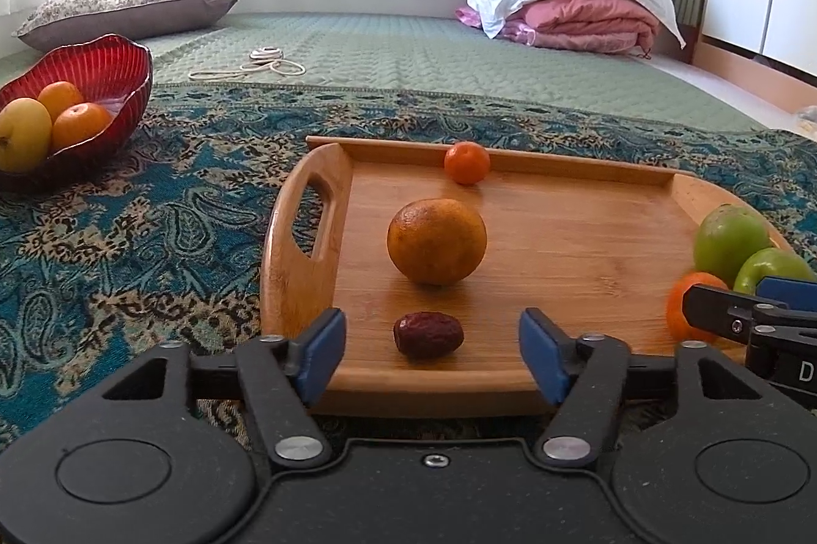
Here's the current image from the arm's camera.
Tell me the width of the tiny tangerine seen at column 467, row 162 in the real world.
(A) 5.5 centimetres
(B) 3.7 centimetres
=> (B) 3.7 centimetres
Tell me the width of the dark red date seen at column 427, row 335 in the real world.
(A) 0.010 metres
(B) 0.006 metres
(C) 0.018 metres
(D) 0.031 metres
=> (D) 0.031 metres
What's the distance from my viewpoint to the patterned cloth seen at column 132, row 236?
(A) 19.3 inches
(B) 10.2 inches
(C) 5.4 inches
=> (B) 10.2 inches
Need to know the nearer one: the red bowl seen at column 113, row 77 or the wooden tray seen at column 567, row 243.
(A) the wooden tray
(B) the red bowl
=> (A) the wooden tray
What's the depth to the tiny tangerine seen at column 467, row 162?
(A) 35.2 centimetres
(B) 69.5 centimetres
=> (A) 35.2 centimetres
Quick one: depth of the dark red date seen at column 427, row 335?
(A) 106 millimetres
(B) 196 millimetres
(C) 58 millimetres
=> (B) 196 millimetres
